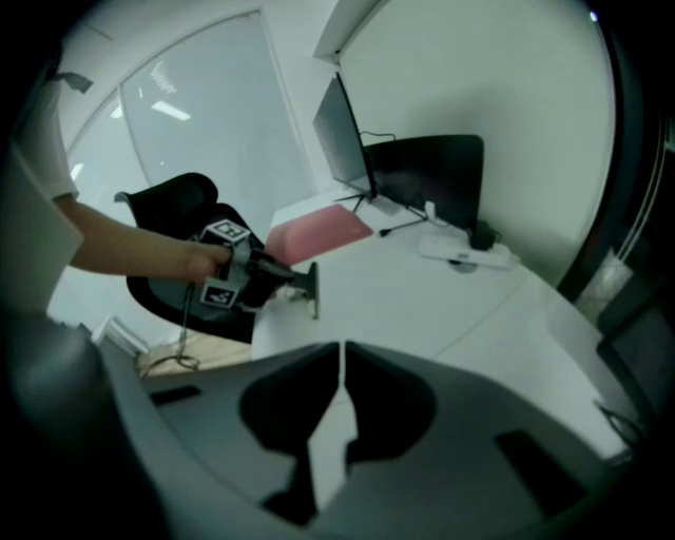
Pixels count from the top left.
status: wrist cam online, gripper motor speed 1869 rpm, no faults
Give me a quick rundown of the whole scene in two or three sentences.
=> It's an office space with a white desk holding monitors, a reddish mat and a white power strip. A person on the left reaches in with a handheld gripper, and there's a black chair behind their arm. The camera's own dark gripper jaws fill the bottom of the view.
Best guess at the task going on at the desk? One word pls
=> Cleaning
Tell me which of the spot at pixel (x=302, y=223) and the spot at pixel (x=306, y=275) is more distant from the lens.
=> the spot at pixel (x=302, y=223)
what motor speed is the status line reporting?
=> The gripper motor speed is reported as 1869 rpm.
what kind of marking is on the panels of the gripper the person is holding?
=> Black-and-white square fiducial-style markers
